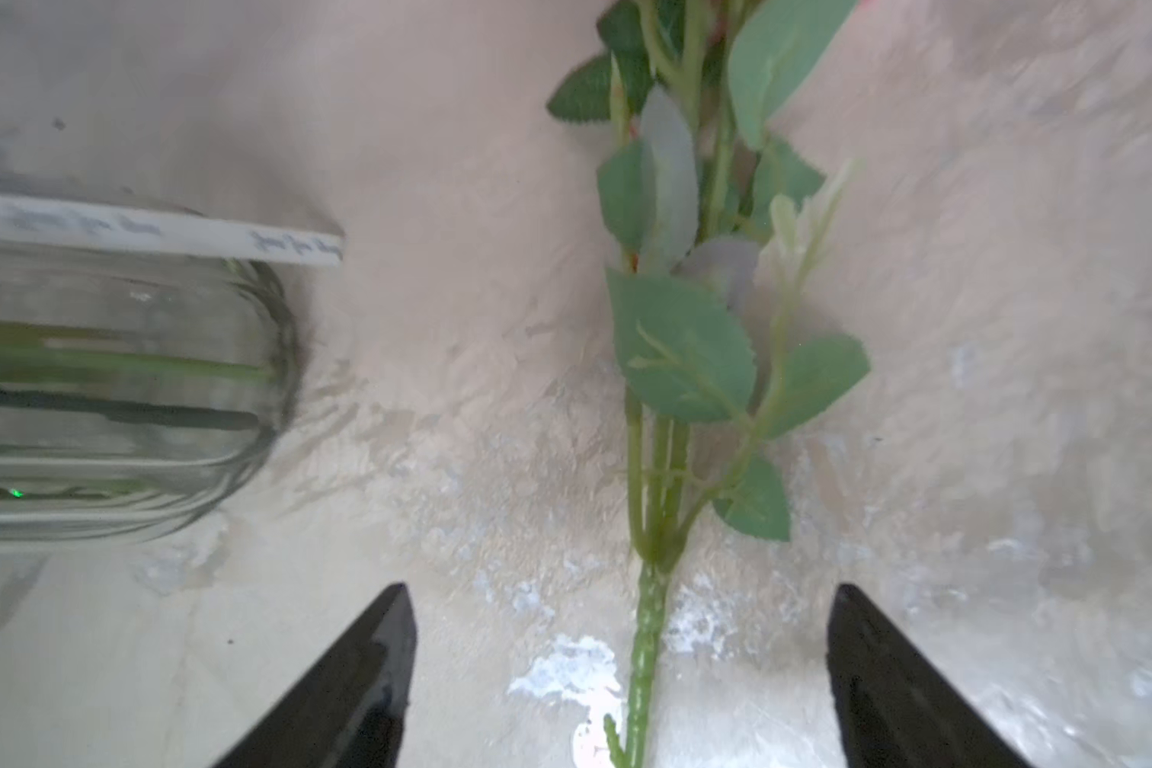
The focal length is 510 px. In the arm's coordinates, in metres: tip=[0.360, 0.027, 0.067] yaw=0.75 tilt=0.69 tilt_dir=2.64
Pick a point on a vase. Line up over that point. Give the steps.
Vase: pixel (107, 374)
Where the gripper would land: (687, 561)
Error right in the image ≈ -0.144 m
Error up in the image ≈ 0.045 m
Image right, in the arm's axes = (cos(yaw), sin(yaw)) = (cos(0.75), sin(0.75)) = (0.732, 0.682)
Image up, in the arm's axes = (-sin(yaw), cos(yaw)) = (-0.682, 0.732)
Move = error right × image right + error up × image up = -0.144 × (0.732, 0.682) + 0.045 × (-0.682, 0.732) = (-0.136, -0.065) m
Target = tip + move = (0.360, 0.027) + (-0.136, -0.065) = (0.224, -0.038) m
Length of the move = √((-0.136)² + (-0.065)²) = 0.151 m
Lined up before the move (within 0.02 m)? 0.151 ≥ 0.02, so no
